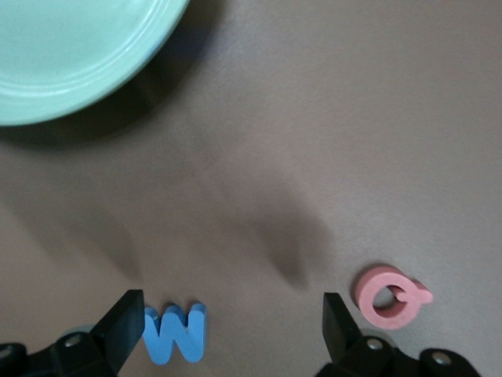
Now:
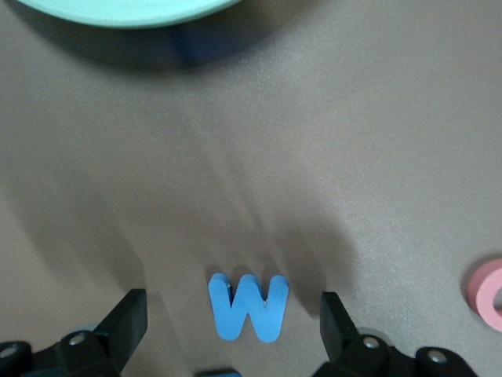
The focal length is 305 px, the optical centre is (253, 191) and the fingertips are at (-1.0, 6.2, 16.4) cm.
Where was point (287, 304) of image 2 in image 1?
[205, 327]
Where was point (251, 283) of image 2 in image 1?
[172, 314]
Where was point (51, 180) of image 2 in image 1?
out of view
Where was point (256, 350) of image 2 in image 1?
[187, 369]
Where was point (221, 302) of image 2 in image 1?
[150, 333]
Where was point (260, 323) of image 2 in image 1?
[185, 346]
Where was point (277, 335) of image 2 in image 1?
[201, 354]
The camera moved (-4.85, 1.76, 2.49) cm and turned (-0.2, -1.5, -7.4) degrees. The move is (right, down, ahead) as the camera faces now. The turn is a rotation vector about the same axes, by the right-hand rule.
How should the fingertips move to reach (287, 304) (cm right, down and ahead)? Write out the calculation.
Same point in image 1: (205, 327)
Lens distortion: small
Without the rotation = (205, 327) rotated by (0.2, 1.5, 7.4) degrees = (196, 318)
Shift in x = 196 - 287 = -91 px
Pixels from centre = 196 - 253 = -57 px
Depth = (focal length * move right - pixels from centre * move ahead) / shift = (305 * (-4.85) - (-57) * 2.49) / (-91) = (-1479.25 - (-141.93)) / (-91) = -1337.32 / (-91) = 14.7 cm
Right of the camera = (x - centre x) * depth / focal length = (287 - 253) * 14.7 / 305 = 1.6 cm
Down from the camera = (y - centre y) * depth / focal length = (304 - 191) * 14.7 / 305 = 5.4 cm
From the fingertips = (right, down, depth) - fingertips = (1.6, 5.4, 14.7) - (-1.0, 6.2, 16.4) = (2.6, -0.8, -1.7) cm
Between the fingers? maybe
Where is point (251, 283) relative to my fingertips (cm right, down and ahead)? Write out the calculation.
Same point in image 1: (172, 314)
Lens distortion: small
Without the rotation = (172, 314) rotated by (0.2, 1.5, 7.4) degrees = (166, 301)
Shift in x = 166 - 251 = -85 px
Pixels from centre = 166 - 253 = -87 px
Depth = (focal length * move right - pixels from centre * move ahead) / shift = (305 * (-4.85) - (-87) * 2.49) / (-85) = (-1479.25 - (-216.63)) / (-85) = -1262.62 / (-85) = 14.9 cm
Right of the camera = (x - centre x) * depth / focal length = (251 - 253) * 14.9 / 305 = -0.1 cm
Down from the camera = (y - centre y) * depth / focal length = (283 - 191) * 14.9 / 305 = 4.5 cm
From the fingertips = (right, down, depth) - fingertips = (-0.1, 4.5, 14.9) - (-1.0, 6.2, 16.4) = (0.9, -1.7, -1.5) cm
Between the fingers? no
